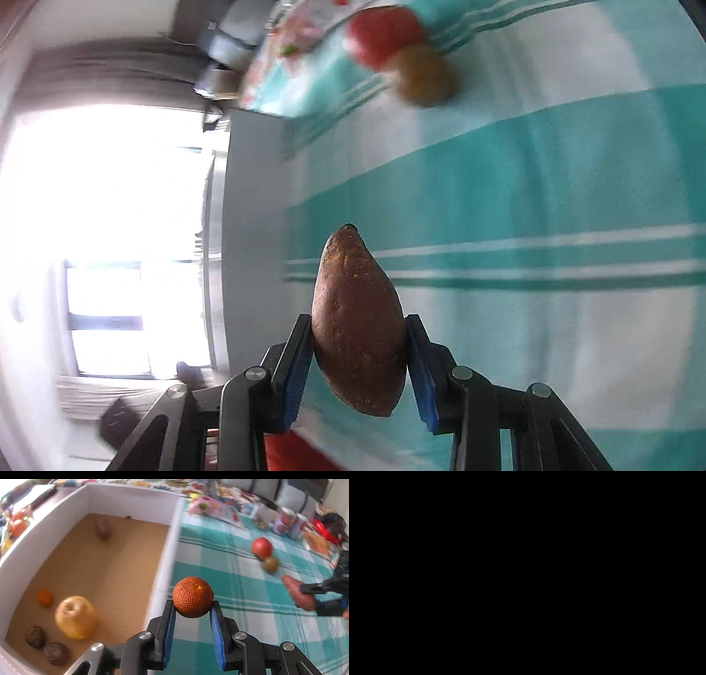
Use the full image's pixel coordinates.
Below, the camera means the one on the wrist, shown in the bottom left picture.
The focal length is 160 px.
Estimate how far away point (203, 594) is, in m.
0.107
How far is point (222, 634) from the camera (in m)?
0.073
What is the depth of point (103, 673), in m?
0.047
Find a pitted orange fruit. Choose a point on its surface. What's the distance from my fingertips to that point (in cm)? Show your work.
Where the fingertips would meet: at (191, 605), depth: about 13.1 cm
Pitted orange fruit: at (192, 597), depth: about 10.4 cm
Forward = object depth - fingertip depth = 10.4 - 13.1 = -2.7 cm
Right of the fingertips: about 0.1 cm
Down from the fingertips: about -1.3 cm
Straight-line distance = sqrt(forward^2 + right^2 + down^2) = sqrt((-2.7)^2 + 0.1^2 + (-1.3)^2) = 3.0 cm
